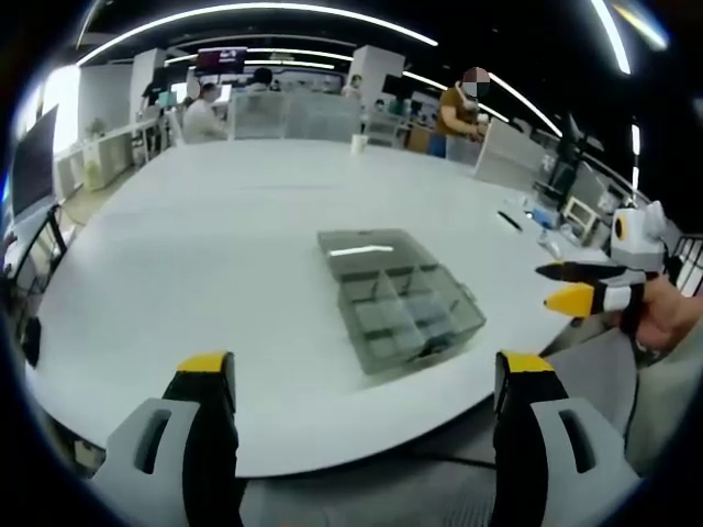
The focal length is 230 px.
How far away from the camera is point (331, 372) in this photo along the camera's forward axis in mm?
226

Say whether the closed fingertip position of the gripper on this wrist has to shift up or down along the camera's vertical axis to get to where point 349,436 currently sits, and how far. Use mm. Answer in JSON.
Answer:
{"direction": "down", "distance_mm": 121}

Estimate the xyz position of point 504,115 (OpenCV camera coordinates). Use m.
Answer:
(3.233, -3.170, 3.821)

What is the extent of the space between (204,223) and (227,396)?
16.19 inches

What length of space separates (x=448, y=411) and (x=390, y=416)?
0.069 m

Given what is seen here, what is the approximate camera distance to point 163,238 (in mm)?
317

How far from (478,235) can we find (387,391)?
47.7cm

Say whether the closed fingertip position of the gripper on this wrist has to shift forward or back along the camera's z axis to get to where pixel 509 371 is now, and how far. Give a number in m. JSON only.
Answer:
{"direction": "back", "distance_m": 0.047}

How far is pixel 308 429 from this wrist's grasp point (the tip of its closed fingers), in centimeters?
13.1

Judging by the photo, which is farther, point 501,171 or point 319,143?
point 501,171

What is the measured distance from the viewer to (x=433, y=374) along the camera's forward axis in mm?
242

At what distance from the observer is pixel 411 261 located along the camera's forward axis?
36.6 cm

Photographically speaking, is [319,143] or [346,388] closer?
[346,388]

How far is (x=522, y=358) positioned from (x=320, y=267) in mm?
303

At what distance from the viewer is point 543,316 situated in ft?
1.153

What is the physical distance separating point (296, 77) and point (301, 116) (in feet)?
15.180

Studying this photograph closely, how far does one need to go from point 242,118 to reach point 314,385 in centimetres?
135.6

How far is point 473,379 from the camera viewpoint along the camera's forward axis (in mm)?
240

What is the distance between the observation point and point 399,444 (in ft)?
0.563

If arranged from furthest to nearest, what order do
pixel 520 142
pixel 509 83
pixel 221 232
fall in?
1. pixel 509 83
2. pixel 520 142
3. pixel 221 232

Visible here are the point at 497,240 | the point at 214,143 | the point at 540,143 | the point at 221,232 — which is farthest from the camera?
the point at 540,143

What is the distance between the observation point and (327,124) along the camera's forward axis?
3.827ft

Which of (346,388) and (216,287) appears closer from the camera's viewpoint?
(346,388)

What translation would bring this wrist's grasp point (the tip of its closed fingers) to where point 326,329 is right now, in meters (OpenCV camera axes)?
(-0.039, 0.038, 0.144)

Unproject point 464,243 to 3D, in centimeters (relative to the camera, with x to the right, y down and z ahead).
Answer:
(23.6, -3.0, 50.1)

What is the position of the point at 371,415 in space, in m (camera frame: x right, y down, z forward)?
(0.010, 0.160, 0.194)

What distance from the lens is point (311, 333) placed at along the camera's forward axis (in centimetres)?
26.0
